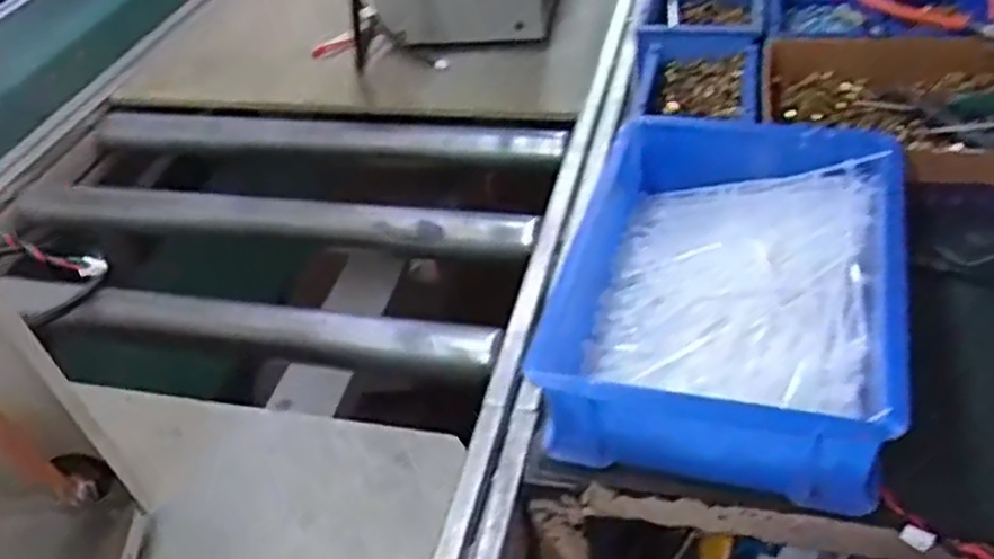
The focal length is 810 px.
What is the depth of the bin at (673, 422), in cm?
56.1
